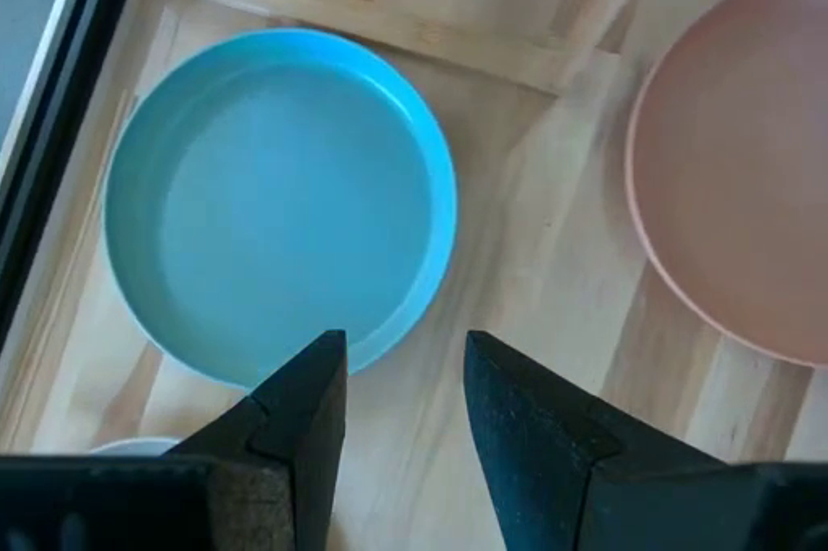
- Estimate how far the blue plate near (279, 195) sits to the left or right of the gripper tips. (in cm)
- Left: 5.7 centimetres.
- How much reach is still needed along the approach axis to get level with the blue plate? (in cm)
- ~18.6 centimetres.
